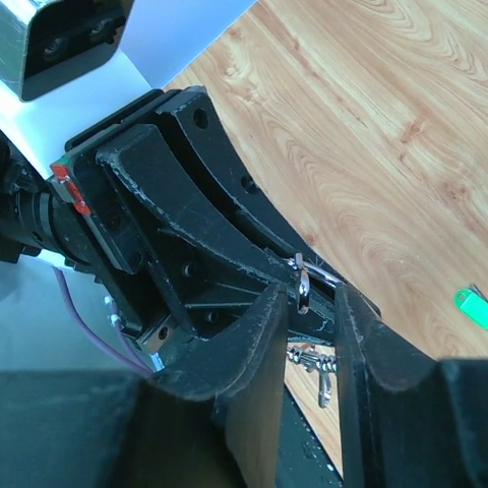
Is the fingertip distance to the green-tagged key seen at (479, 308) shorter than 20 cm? No.
